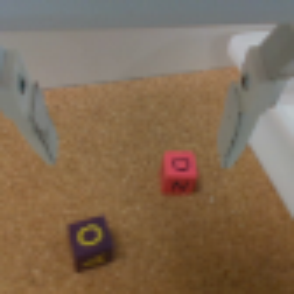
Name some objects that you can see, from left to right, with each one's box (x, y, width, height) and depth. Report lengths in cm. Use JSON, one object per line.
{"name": "purple letter cube", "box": [70, 217, 42, 56], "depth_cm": 34.4}
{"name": "red letter cube", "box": [161, 150, 39, 46], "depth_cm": 40.2}

